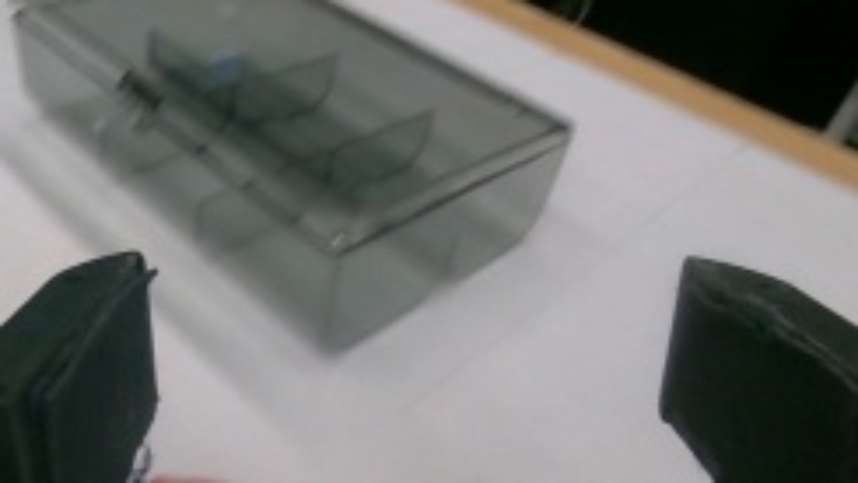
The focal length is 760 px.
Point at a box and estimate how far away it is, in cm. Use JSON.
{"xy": [341, 162], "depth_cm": 28.8}
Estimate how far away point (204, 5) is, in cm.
35.2
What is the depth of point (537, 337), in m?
0.261
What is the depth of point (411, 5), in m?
0.481
